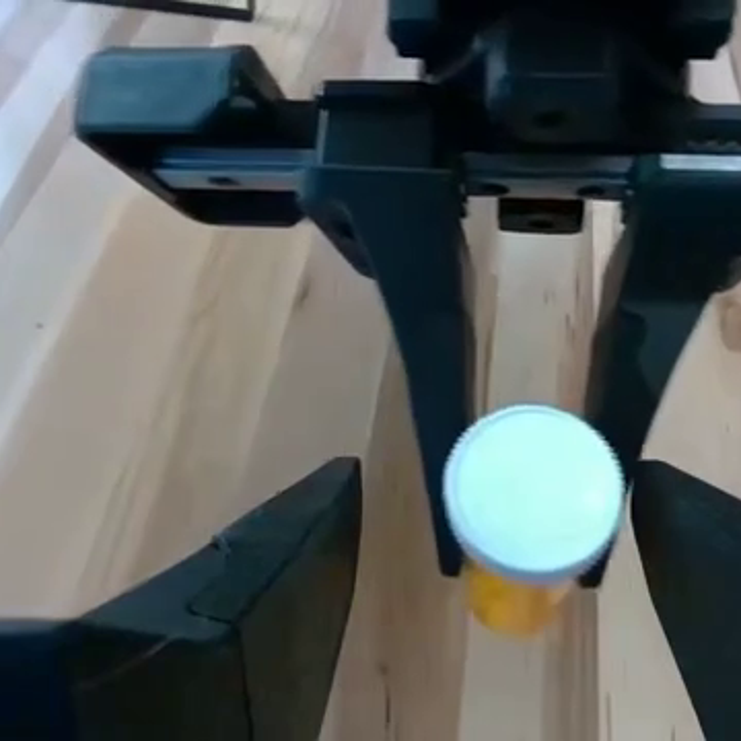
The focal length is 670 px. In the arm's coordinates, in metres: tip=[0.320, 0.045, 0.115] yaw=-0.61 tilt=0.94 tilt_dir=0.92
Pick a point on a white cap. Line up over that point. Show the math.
White cap: at (534, 474)
Where the gripper would land: (510, 492)
Gap right in the image ≈ 0.000 m
Gap up in the image ≈ -0.006 m (measured parallel to the ground, though from here the point appears above the landing spot)
Image right, in the arm's axes = (cos(yaw), sin(yaw)) = (cos(-0.61), sin(-0.61)) = (0.820, -0.573)
Image up, in the arm's axes = (-sin(yaw), cos(yaw)) = (0.573, 0.820)
Move = gap right × image right + gap up × image up = 0.000 × (0.820, -0.573) + (-0.006) × (0.573, 0.820) = (-0.003, -0.005) m
Goal = tip + move = (0.320, 0.045) + (-0.003, -0.005) = (0.317, 0.040) m
Distance to move = √((-0.003)² + (-0.005)²) = 0.006 m
Already lined up (within 0.02 m)? 0.006 < 0.02, so yes
